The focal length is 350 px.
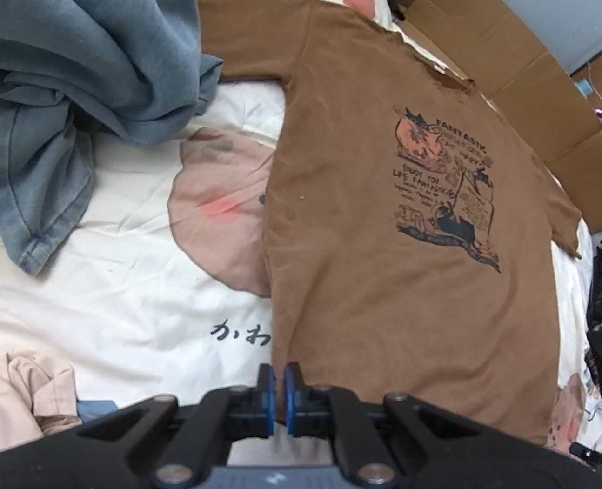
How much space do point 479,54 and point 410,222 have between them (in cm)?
56.5

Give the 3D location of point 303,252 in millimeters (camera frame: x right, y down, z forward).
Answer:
(2, 7, 315)

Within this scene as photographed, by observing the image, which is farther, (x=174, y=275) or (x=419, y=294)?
(x=419, y=294)

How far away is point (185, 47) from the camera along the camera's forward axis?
23.6cm

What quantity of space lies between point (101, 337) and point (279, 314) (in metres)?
0.15

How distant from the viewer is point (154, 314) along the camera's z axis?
9.87 inches

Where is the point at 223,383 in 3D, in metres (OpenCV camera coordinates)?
(-0.062, 0.111, 0.254)

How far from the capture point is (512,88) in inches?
24.76

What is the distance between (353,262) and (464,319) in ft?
0.53

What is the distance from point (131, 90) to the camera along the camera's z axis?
0.24 metres

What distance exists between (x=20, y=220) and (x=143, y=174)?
125mm

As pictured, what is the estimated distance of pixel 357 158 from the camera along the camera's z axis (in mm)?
395

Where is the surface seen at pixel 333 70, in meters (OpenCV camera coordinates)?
(0.049, -0.245, 0.435)

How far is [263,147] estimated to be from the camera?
358 millimetres

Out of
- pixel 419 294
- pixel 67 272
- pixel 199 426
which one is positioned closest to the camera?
pixel 199 426

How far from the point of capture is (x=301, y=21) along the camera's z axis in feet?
1.43

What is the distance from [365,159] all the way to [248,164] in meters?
0.14

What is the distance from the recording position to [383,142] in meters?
0.43

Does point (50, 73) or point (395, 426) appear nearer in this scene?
point (395, 426)

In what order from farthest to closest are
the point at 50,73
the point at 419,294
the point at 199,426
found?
the point at 419,294
the point at 50,73
the point at 199,426

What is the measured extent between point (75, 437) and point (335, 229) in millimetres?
307

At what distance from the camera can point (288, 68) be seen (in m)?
0.39
